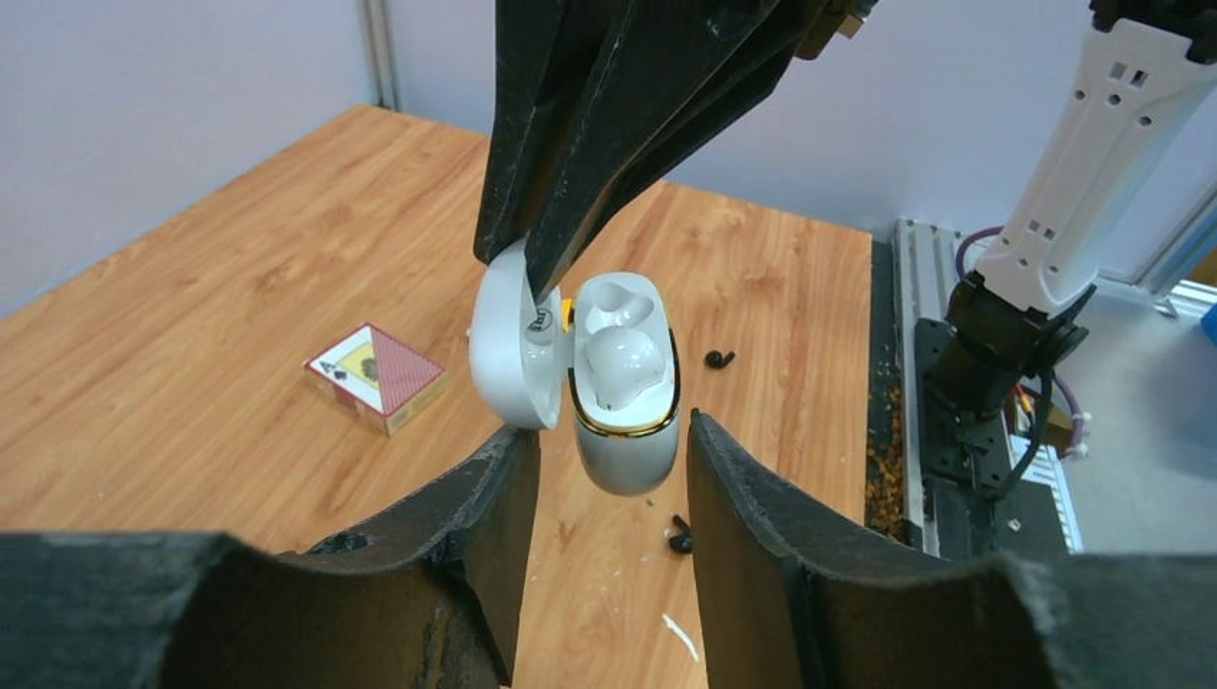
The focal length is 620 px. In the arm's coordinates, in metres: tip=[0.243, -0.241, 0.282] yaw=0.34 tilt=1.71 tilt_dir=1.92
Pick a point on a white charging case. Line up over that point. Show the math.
White charging case: at (593, 338)
Going straight down, the gripper lands at: (613, 422)
Gap right in the image ≈ -0.006 m
Gap up in the image ≈ 0.001 m
Image right, in the arm's axes = (cos(yaw), sin(yaw)) = (cos(0.34), sin(0.34)) = (0.943, 0.333)
Image up, in the arm's axes = (-sin(yaw), cos(yaw)) = (-0.333, 0.943)
Move = gap right × image right + gap up × image up = -0.006 × (0.943, 0.333) + 0.001 × (-0.333, 0.943) = (-0.006, -0.001) m
New position = tip + move = (0.243, -0.241) + (-0.006, -0.001) = (0.237, -0.242) m
Length of the move = √((-0.006)² + (-0.001)²) = 0.006 m
Lined up already (within 0.02 m)? 0.006 < 0.02, so yes
